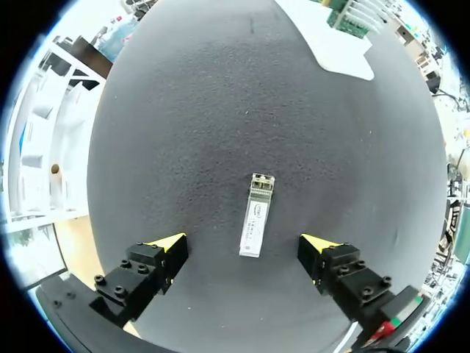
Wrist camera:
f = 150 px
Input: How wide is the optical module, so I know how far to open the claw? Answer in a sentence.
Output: The breadth of the optical module is about 0.015 metres.
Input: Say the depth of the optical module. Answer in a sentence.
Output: The distance from the camera to the optical module is 0.098 metres.
